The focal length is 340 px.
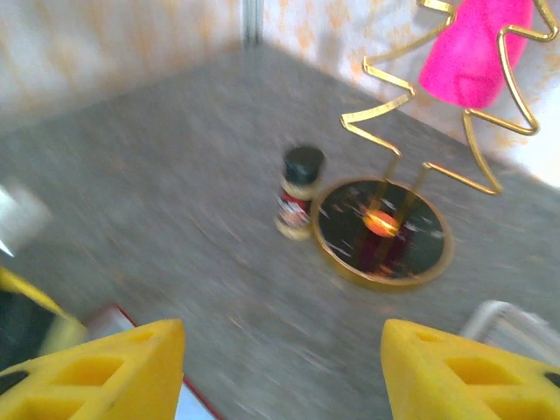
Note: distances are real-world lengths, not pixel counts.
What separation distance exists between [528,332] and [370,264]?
14.0 centimetres

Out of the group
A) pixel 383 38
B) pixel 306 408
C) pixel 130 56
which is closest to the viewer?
pixel 306 408

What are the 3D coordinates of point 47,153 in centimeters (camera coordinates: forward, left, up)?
(45.4, 31.6, 7.2)

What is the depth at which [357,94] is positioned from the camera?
2.056ft

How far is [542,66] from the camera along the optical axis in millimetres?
447

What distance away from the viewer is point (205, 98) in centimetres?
57.6

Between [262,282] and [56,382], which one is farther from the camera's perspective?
[262,282]

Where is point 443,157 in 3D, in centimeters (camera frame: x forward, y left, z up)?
(52.1, -24.4, 7.7)

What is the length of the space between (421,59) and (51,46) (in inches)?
23.53

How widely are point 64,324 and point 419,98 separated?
58.4 cm

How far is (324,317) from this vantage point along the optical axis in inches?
12.99

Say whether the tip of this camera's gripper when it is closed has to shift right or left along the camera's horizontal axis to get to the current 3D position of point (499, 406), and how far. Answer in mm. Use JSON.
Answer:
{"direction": "right", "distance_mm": 37}

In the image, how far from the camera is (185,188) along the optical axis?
431 mm

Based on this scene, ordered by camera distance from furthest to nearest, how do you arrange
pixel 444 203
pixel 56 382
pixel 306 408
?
pixel 444 203 → pixel 306 408 → pixel 56 382

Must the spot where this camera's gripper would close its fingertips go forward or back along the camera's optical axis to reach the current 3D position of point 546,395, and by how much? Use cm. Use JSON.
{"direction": "back", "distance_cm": 3.5}

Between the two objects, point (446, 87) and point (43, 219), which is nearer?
point (446, 87)

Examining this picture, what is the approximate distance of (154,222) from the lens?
39.0cm

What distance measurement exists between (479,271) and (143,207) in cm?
39.3

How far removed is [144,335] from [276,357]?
0.804 ft

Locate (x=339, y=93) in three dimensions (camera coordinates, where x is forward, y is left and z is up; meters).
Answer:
(0.624, -0.103, 0.208)

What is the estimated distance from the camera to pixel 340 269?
354 millimetres

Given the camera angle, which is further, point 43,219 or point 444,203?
point 444,203

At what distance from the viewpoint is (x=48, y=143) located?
467 millimetres

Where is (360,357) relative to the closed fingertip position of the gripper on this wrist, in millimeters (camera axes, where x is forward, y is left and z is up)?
(213, -69, -100)

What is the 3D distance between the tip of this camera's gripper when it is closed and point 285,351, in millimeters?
232

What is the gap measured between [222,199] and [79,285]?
6.96 inches

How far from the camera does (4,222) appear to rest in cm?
23.2
